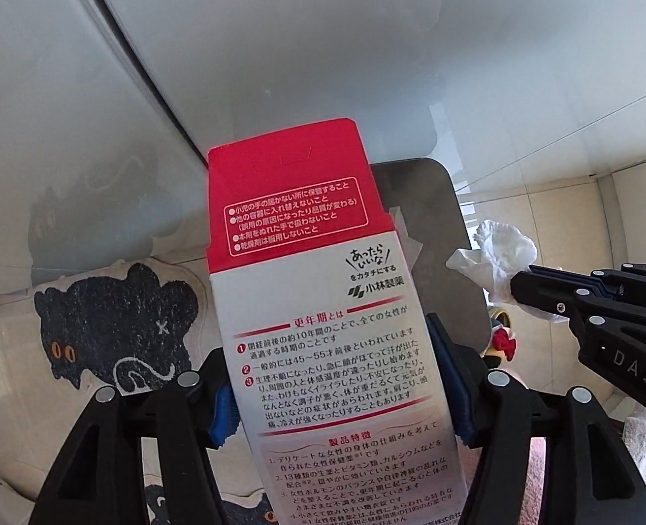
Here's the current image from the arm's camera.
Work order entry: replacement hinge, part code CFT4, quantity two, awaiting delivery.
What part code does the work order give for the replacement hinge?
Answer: CFT4
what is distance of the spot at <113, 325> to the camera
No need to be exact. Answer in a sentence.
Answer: I'd estimate 56 cm.
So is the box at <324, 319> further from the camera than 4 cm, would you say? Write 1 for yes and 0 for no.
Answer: 1
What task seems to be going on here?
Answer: Grippers seem to be picking up items, including a carton and a crumpled tissue, perhaps to tidy up or throw them away.
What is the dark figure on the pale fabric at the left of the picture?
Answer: A black cartoon cat
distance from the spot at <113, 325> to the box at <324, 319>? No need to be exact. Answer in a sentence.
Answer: It's about 69 cm.
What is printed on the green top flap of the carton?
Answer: The top flap is red rather than green, and it has white Japanese text on it.
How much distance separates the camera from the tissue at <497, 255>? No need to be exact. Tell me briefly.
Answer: Roughly 15 cm from the viewpoint.
